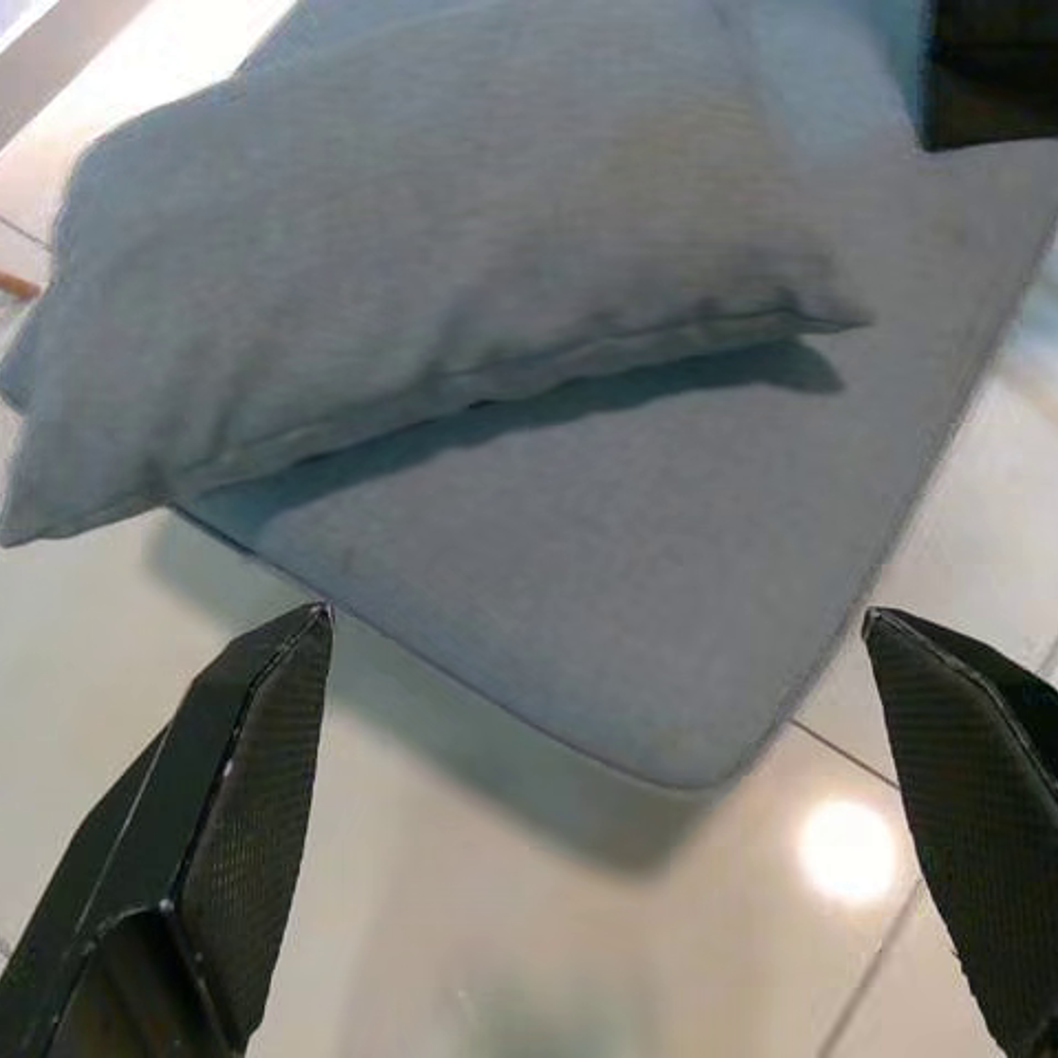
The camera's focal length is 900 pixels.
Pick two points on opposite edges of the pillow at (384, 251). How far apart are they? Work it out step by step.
Actual size ≈ 18.3 cm
Edges: (331, 50), (429, 418)
Apparent size = √((429 − 331)² + (418 − 50)²) = 381 px
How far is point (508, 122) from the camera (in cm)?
39.1
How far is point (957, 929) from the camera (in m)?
0.09
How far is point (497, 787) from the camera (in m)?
0.79
